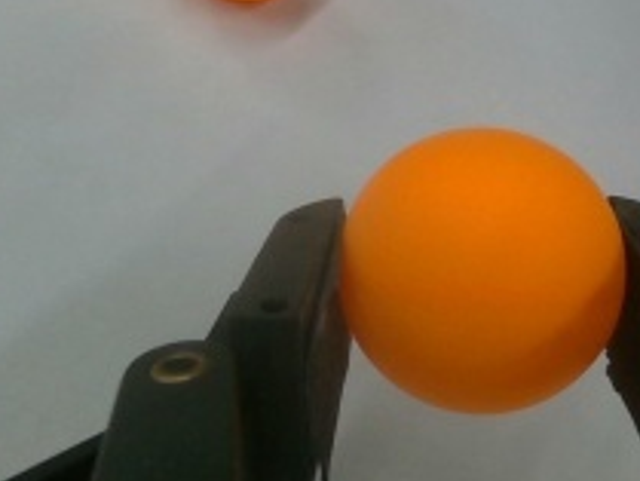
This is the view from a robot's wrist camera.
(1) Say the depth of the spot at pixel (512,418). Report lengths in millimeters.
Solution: Close to 152 millimeters.
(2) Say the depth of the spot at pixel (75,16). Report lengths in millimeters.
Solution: Close to 193 millimeters.
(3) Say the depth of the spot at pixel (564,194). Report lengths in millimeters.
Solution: Close to 71 millimeters.
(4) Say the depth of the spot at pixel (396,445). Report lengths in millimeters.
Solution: Close to 146 millimeters.
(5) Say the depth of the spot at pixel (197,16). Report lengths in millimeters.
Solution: Close to 199 millimeters.
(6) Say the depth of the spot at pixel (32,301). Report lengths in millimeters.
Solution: Close to 152 millimeters.
